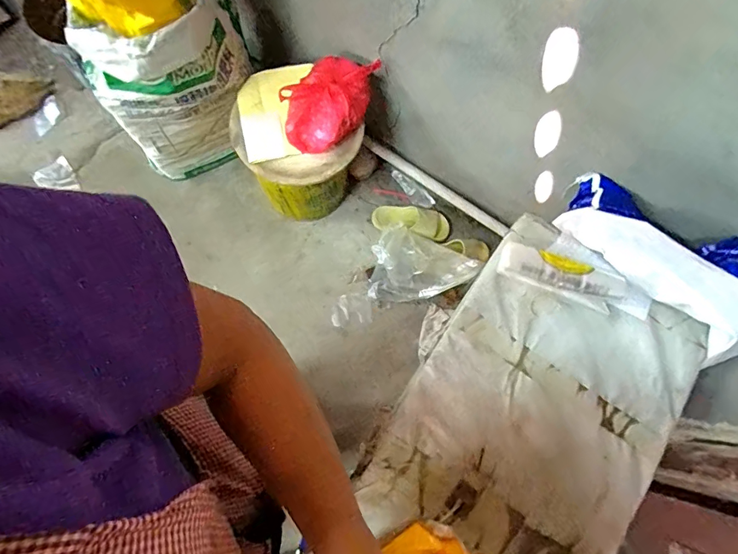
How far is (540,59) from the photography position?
2.577 ft

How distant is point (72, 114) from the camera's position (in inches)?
52.04

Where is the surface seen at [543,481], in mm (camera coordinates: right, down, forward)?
(273, 319, 676)

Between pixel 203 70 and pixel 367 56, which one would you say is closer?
pixel 203 70

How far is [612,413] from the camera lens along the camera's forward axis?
70.4 cm

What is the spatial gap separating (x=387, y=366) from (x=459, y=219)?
1.616ft

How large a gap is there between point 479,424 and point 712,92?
68.2 cm

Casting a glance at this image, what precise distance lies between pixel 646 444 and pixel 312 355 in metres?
0.81

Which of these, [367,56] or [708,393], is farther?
[367,56]

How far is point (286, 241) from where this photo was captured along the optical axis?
1.32 m

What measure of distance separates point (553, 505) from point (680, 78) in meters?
0.74

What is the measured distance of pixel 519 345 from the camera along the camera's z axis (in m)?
0.73

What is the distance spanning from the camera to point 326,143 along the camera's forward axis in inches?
38.93

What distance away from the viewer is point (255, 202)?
4.383ft

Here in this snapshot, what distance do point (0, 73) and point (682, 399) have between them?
1948mm

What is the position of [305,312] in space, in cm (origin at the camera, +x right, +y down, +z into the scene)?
(-18.5, 10.5, 126.9)

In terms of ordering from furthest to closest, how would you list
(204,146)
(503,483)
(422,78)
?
(204,146), (422,78), (503,483)

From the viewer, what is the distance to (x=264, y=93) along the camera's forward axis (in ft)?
3.36

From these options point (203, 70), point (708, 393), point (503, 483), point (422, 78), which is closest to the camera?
point (503, 483)

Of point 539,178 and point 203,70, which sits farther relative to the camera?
point 539,178

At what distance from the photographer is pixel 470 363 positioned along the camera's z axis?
0.72 metres

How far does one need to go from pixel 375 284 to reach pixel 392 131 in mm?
434

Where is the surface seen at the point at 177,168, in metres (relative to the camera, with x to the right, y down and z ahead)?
(-0.566, -0.319, 1.279)
